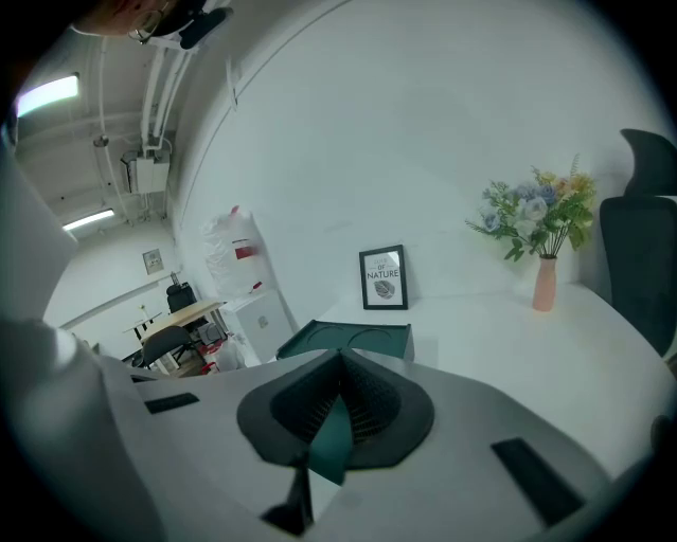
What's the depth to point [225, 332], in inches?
84.4 in.
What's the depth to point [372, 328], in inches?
12.3 in.
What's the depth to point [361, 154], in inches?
17.5 in.
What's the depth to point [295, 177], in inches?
23.9 in.
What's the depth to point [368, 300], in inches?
21.1 in.
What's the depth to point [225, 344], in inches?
44.0 in.
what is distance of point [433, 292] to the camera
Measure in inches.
18.5 in.
